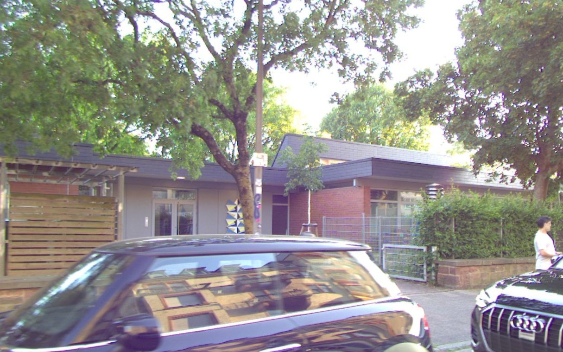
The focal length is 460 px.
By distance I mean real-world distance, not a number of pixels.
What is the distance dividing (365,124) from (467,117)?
1823 inches

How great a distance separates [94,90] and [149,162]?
11.6 meters

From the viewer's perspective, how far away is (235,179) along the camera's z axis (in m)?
9.37

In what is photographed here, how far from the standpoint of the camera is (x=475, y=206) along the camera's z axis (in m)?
11.7

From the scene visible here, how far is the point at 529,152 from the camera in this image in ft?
51.4

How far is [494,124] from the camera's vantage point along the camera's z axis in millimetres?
15752

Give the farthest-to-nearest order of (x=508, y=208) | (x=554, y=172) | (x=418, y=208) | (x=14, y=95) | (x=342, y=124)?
(x=342, y=124)
(x=554, y=172)
(x=508, y=208)
(x=418, y=208)
(x=14, y=95)

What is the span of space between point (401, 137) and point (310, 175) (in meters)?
49.5

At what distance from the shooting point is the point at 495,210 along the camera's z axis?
1196 centimetres

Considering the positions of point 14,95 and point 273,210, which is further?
point 273,210

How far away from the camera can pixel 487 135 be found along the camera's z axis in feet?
53.3

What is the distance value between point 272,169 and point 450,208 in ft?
36.7

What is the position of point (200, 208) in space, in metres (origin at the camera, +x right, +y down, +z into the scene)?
(-3.73, 1.45, 20.83)

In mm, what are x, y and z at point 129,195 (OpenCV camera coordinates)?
(-6432, 785, 19212)

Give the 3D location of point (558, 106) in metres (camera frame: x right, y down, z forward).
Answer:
(7.30, -1.73, 12.38)

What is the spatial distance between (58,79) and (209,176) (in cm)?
1544

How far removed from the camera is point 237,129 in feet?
30.5

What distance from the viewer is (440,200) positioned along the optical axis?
1135 centimetres

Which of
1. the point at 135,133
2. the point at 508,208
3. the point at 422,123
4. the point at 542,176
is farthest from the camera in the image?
the point at 422,123

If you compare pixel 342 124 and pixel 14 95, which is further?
pixel 342 124

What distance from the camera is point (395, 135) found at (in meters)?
69.2

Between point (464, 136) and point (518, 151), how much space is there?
1.69 m
